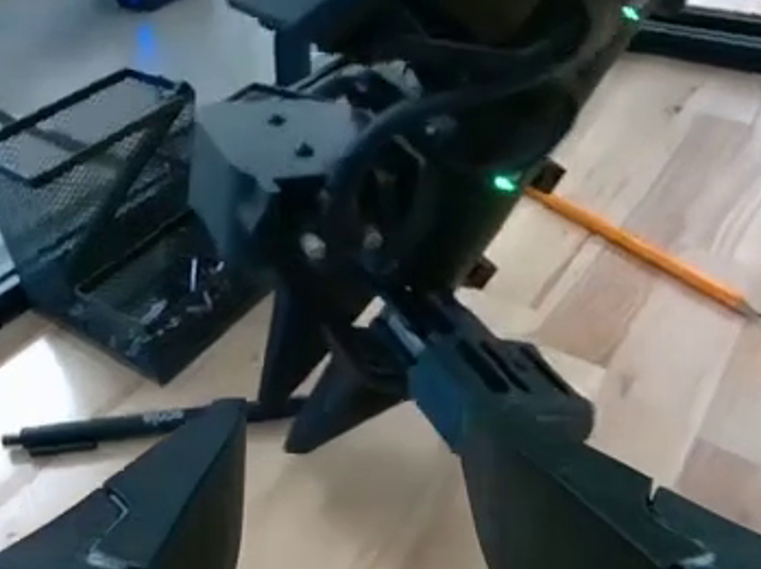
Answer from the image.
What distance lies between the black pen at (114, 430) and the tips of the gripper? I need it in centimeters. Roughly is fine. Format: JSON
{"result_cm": 23}
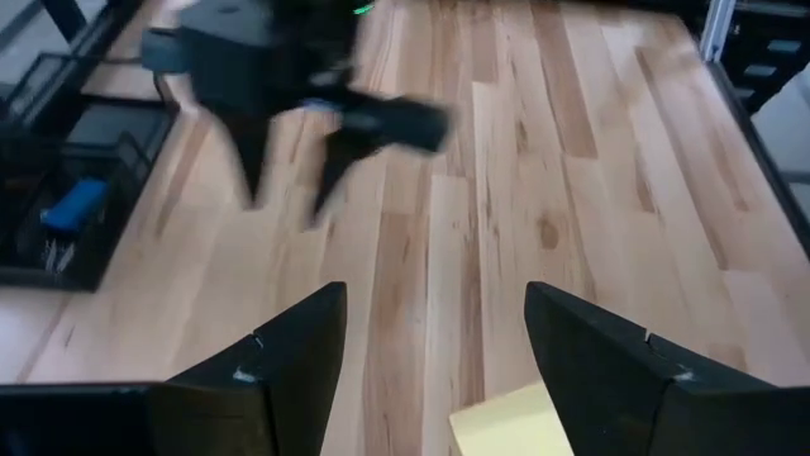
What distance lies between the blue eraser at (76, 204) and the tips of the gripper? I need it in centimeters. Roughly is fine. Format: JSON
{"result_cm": 32}
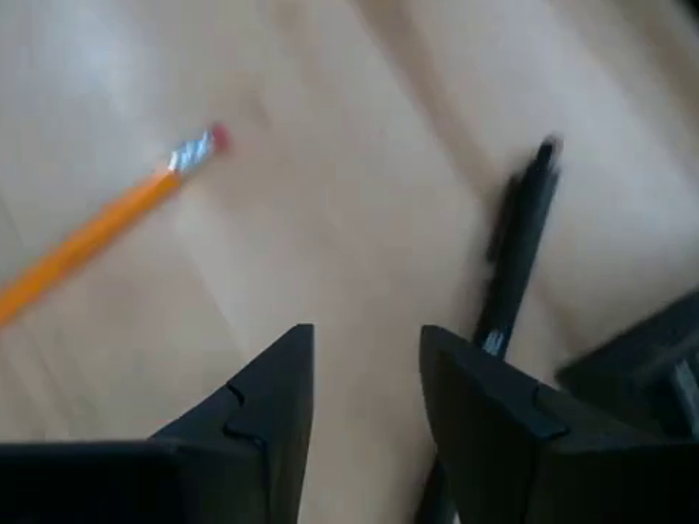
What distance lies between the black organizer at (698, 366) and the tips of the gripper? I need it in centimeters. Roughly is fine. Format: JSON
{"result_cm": 10}
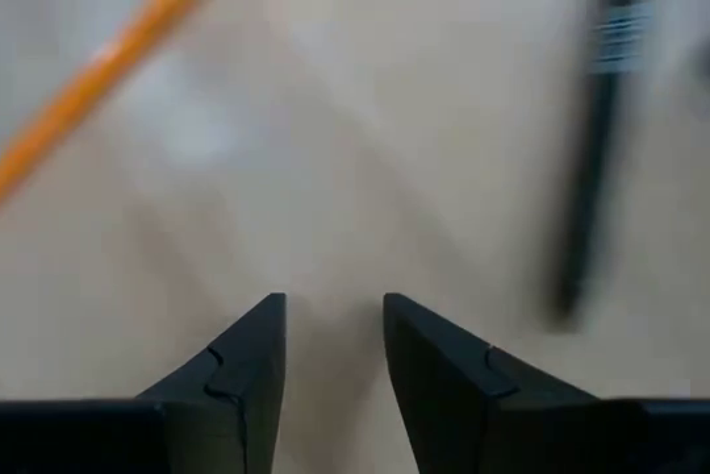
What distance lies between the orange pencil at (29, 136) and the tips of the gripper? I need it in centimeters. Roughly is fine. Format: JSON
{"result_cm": 11}
